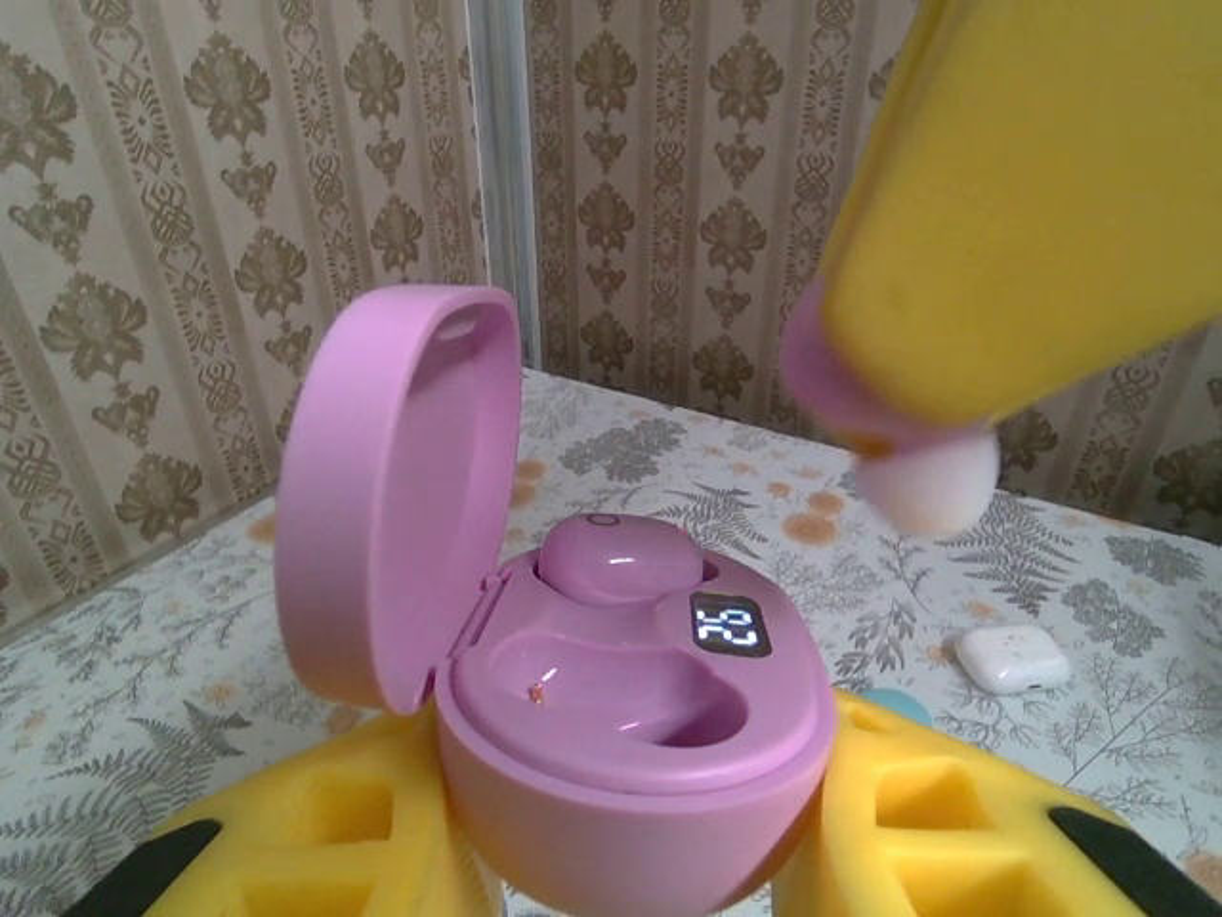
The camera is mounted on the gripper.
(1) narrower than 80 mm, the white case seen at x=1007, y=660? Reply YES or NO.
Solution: YES
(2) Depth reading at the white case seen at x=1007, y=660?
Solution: about 429 mm
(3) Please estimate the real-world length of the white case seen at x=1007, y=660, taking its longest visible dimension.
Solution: about 59 mm
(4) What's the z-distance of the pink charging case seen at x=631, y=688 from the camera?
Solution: about 76 mm
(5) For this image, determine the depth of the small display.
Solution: about 84 mm
